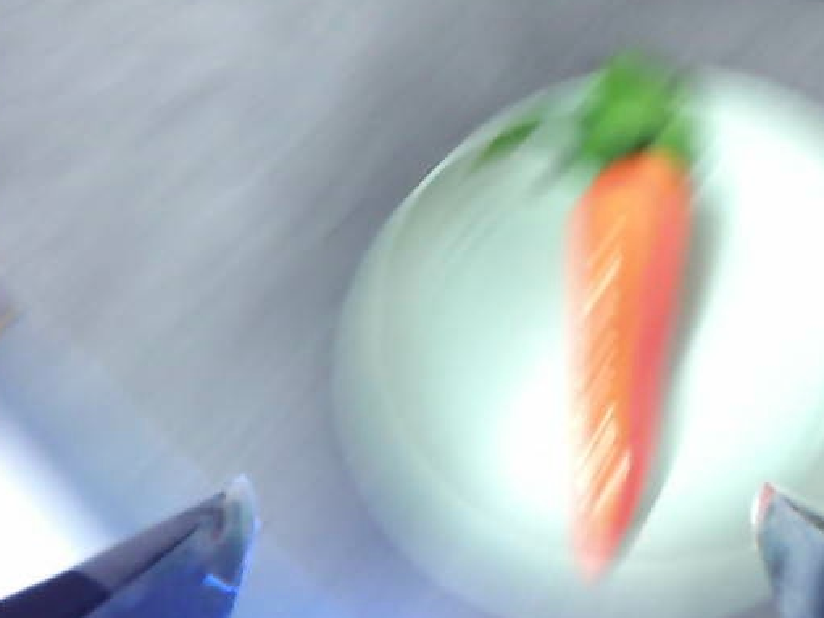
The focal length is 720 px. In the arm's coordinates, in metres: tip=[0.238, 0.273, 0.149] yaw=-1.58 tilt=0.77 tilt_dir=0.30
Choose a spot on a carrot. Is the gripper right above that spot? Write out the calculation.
Carrot: at (626, 342)
Going straight down, the gripper lands at: (613, 568)
Error right in the picture ≈ 0.012 m
Error up in the picture ≈ 0.068 m
Picture right, in the arm's axes = (cos(yaw), sin(yaw)) = (cos(-1.58), sin(-1.58)) = (-0.009, -1.000)
Picture up, in the arm's axes = (-sin(yaw), cos(yaw)) = (1.000, -0.009)
Move = error right · picture right + error up · picture up = 0.012 · (-0.009, -1.000) + 0.068 · (1.000, -0.009) = (0.068, -0.013) m
Goal = tip + move = (0.238, 0.273) + (0.068, -0.013) = (0.306, 0.260) m
Length of the move = √(0.068² + (-0.013)²) = 0.069 m
Lined up (within 0.02 m)? 0.069 ≥ 0.02, so no
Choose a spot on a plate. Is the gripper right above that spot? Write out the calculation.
Plate: at (803, 302)
Going straight down, the gripper lands at: (613, 568)
Error right in the picture ≈ 0.071 m
Error up in the picture ≈ 0.089 m
Picture right, in the arm's axes = (cos(yaw), sin(yaw)) = (cos(-1.58), sin(-1.58)) = (-0.009, -1.000)
Picture up, in the arm's axes = (-sin(yaw), cos(yaw)) = (1.000, -0.009)
Move = error right · picture right + error up · picture up = 0.071 · (-0.009, -1.000) + 0.089 · (1.000, -0.009) = (0.088, -0.072) m
Goal = tip + move = (0.238, 0.273) + (0.088, -0.072) = (0.326, 0.201) m
Length of the move = √(0.088² + (-0.072)²) = 0.114 m
Lined up (within 0.02 m)? 0.114 ≥ 0.02, so no
